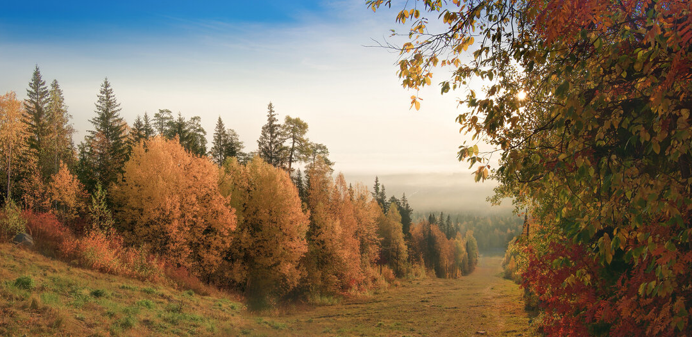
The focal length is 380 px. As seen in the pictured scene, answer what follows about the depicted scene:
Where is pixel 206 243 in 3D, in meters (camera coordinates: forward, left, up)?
(28.55, 10.58, -5.63)

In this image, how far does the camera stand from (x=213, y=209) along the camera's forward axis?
95.2 feet

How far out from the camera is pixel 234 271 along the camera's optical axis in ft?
99.2

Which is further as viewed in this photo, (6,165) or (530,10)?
(6,165)

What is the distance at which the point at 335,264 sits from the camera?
35758 millimetres

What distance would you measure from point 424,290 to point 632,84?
44.7 meters

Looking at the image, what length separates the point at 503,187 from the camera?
58.0ft

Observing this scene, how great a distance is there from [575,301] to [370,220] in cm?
3698

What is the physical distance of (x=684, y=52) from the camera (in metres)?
4.17

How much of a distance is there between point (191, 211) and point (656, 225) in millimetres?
27427

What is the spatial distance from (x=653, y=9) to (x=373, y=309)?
27939 mm

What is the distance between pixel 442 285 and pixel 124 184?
1750 inches

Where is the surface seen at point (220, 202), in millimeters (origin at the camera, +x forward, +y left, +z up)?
(29165, 9724, -2595)

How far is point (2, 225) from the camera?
2127cm

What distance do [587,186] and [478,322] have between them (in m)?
20.4

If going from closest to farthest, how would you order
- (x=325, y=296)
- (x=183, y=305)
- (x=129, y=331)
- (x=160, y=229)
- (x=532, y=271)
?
(x=532, y=271)
(x=129, y=331)
(x=183, y=305)
(x=160, y=229)
(x=325, y=296)

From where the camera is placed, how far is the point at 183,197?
27488mm

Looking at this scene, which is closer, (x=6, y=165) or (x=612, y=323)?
(x=612, y=323)

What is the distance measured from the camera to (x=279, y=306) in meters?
29.1

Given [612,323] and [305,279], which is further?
[305,279]

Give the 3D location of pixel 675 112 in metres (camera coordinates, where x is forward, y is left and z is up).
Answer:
(4.28, -3.61, 0.62)

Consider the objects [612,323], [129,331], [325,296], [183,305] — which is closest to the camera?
[612,323]

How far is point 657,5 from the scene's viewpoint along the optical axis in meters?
4.29
